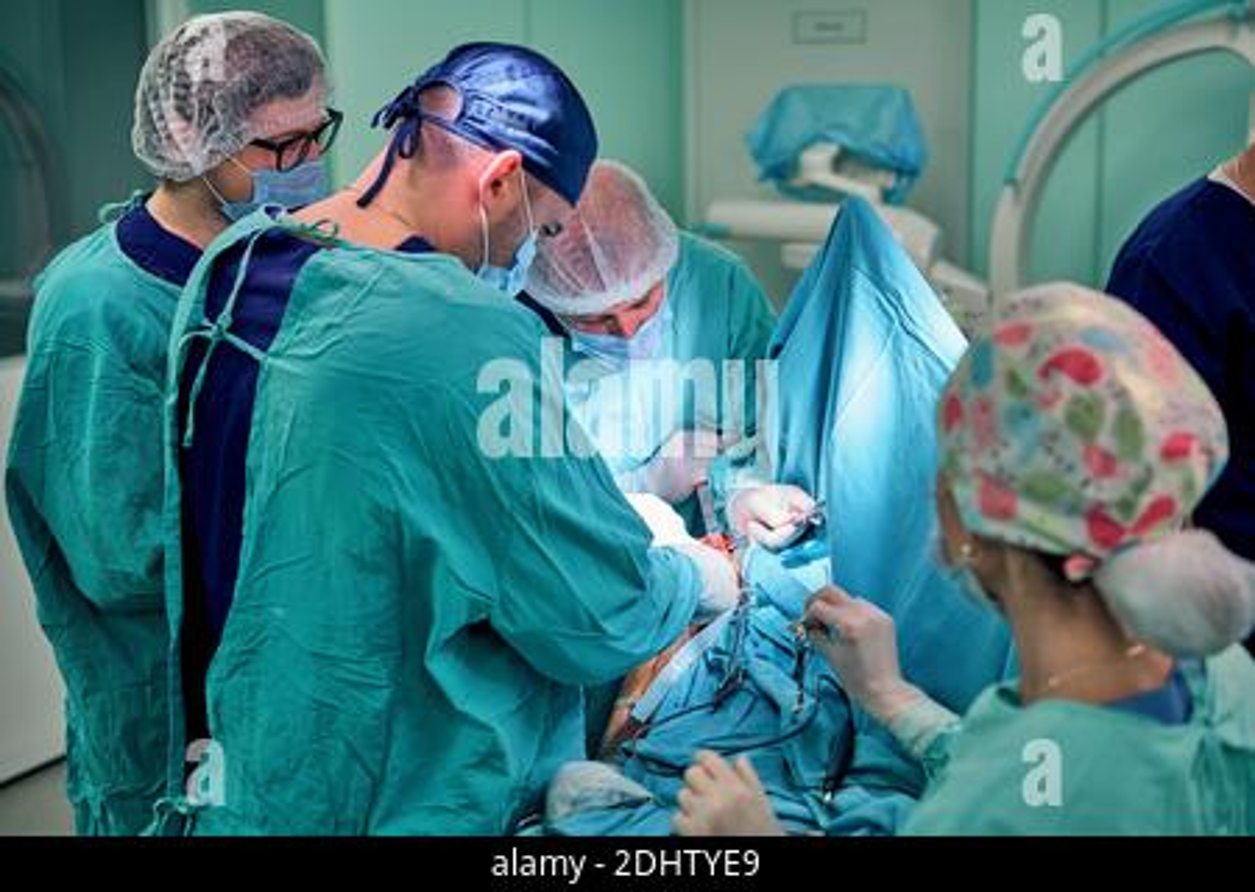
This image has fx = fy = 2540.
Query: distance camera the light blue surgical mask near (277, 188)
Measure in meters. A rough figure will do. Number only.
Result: 2.95
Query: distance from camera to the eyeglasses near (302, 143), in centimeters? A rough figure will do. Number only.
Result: 298
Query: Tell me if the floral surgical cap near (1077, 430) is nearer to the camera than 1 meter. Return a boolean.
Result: false
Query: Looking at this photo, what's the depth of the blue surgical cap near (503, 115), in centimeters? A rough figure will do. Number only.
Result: 265
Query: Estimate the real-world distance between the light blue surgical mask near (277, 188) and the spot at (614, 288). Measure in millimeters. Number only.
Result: 477
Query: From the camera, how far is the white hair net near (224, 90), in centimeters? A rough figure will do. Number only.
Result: 292
